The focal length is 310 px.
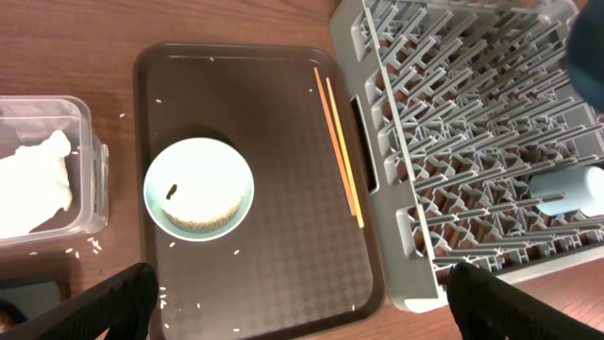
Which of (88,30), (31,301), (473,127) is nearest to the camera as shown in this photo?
(31,301)

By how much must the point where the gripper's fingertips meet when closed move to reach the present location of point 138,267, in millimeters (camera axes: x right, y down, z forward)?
(-46, -6, -9)

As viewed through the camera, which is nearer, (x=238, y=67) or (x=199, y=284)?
(x=199, y=284)

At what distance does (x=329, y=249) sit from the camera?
42.3cm

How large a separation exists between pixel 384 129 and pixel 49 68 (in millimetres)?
437

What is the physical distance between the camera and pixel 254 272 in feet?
1.269

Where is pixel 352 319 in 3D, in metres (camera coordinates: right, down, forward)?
(0.064, 0.198, 0.406)

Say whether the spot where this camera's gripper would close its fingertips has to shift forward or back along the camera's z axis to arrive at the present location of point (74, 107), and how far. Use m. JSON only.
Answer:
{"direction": "forward", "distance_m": 0.194}

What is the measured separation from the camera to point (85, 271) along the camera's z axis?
1.107 ft

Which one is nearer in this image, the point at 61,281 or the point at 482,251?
the point at 61,281

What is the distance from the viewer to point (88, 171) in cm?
28.5

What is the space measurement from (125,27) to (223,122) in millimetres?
189

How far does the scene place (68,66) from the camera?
1.274 ft

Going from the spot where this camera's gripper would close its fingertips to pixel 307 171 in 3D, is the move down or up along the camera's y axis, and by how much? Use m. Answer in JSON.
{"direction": "up", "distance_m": 0.032}

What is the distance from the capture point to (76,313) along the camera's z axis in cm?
6.3

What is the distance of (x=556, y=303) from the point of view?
51.2cm

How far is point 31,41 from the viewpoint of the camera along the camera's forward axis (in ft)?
1.259

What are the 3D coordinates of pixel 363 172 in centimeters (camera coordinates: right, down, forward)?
(8.8, 0.3, 45.7)

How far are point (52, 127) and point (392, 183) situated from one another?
407 mm

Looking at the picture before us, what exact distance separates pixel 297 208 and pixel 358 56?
24.3 cm

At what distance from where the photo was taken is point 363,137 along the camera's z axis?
467 millimetres

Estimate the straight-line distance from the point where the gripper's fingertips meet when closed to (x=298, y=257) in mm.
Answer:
323

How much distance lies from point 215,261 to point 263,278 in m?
0.064

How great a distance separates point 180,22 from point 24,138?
0.251 m

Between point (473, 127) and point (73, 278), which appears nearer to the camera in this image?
point (73, 278)

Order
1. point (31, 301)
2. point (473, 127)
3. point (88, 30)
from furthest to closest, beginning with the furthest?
point (473, 127), point (88, 30), point (31, 301)

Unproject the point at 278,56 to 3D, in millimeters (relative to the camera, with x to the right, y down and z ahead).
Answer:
(-40, -179, 480)
